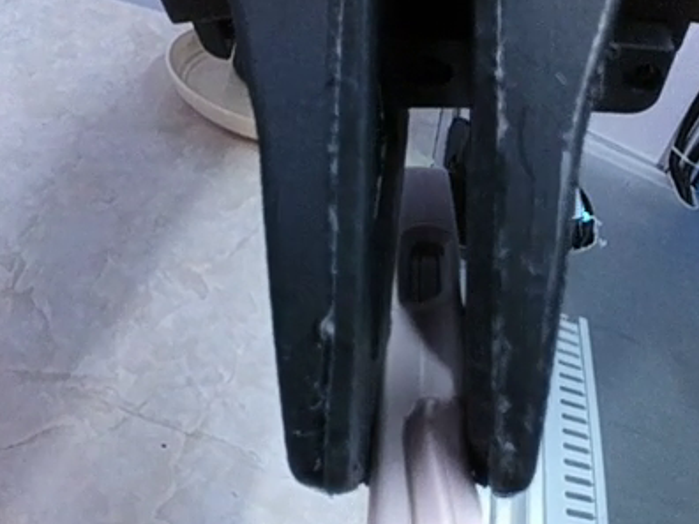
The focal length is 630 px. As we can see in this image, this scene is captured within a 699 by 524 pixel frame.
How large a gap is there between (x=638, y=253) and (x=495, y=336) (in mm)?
506

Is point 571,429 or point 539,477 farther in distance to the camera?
point 571,429

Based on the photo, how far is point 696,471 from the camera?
1.097 feet

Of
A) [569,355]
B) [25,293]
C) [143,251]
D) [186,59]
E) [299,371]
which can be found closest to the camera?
[299,371]

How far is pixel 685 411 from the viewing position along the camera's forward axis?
374mm

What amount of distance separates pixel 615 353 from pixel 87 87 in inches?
17.46

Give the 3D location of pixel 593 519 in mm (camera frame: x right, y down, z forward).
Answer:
(127, 137, 292)

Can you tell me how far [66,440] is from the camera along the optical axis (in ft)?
0.830

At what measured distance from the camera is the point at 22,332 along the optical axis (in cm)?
28.5

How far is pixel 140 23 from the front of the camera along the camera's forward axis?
55.9cm

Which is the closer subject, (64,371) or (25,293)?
(64,371)

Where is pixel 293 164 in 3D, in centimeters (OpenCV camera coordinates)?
(-0.5, -0.9, 6.0)

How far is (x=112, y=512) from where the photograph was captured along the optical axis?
236 millimetres

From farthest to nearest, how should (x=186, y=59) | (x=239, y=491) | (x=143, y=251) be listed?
(x=186, y=59)
(x=143, y=251)
(x=239, y=491)

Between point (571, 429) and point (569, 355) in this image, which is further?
point (569, 355)

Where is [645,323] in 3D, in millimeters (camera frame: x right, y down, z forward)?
(222, 46, 432)

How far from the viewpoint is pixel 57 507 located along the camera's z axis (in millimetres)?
229

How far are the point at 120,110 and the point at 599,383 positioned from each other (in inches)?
15.42

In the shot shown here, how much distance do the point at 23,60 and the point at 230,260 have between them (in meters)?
0.286

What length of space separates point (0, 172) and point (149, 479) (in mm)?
233

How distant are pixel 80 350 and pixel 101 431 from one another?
4.7 cm

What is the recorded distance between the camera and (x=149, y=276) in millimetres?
337

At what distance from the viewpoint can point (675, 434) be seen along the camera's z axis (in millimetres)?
353
